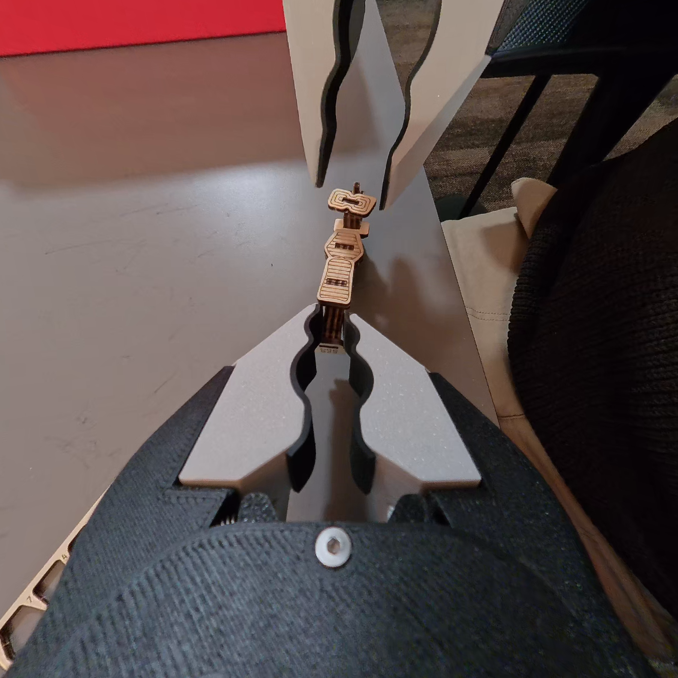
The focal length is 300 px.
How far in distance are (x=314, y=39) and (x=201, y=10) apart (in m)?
0.208

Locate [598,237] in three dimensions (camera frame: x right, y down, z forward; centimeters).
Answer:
(16.4, -6.4, 19.1)

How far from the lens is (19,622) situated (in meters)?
0.134

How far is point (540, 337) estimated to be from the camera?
210 mm

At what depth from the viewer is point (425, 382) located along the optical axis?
91 mm

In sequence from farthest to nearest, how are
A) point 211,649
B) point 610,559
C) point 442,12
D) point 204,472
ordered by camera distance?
point 610,559 → point 442,12 → point 204,472 → point 211,649

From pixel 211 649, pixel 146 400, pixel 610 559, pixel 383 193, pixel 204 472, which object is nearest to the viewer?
pixel 211 649

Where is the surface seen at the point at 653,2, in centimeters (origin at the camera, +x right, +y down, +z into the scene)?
(21.5, -23.0, 20.8)

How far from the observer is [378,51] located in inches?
9.80

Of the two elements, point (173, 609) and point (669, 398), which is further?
point (669, 398)

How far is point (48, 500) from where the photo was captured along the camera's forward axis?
0.489 ft

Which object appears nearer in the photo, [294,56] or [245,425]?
[245,425]

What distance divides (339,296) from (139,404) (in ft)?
0.410

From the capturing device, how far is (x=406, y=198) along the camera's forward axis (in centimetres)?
20.6

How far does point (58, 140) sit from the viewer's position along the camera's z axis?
21.8 cm

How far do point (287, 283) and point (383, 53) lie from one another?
0.218 metres

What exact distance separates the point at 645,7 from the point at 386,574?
1.213 ft

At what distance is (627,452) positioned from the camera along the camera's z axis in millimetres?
172

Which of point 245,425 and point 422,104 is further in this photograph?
point 422,104

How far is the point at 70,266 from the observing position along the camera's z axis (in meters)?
0.188

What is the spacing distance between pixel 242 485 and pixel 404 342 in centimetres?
13.0

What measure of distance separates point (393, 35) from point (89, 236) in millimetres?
1764

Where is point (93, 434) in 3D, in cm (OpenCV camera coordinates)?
(-12.9, 5.0, 15.9)
